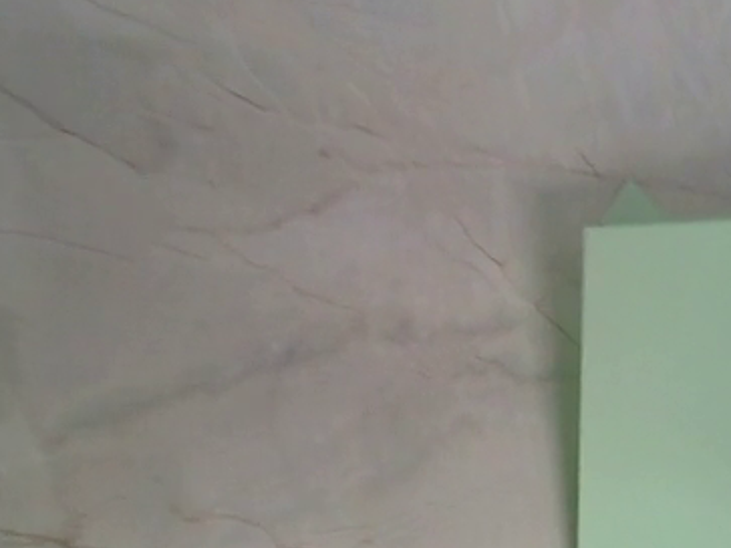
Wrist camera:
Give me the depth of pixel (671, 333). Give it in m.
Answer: Its depth is about 0.183 m.
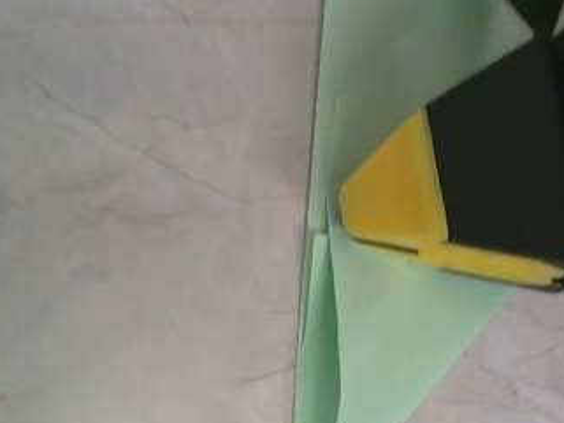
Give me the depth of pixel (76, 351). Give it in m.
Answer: Its depth is about 0.166 m.
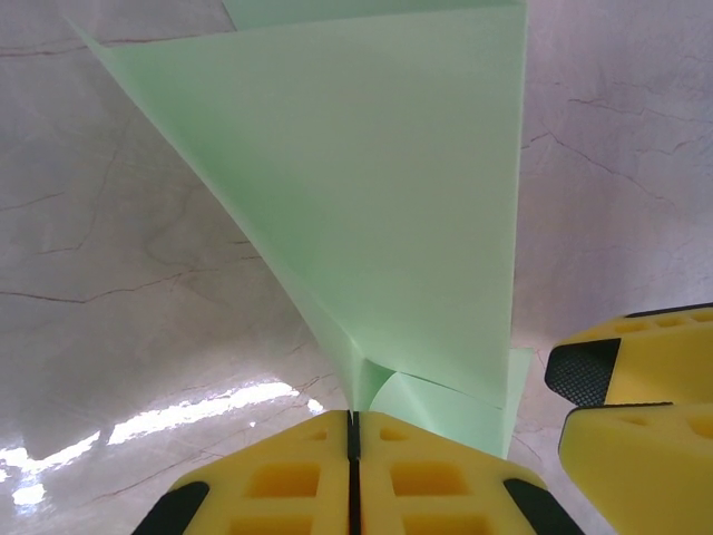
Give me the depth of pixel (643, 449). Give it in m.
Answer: Its depth is about 0.088 m.
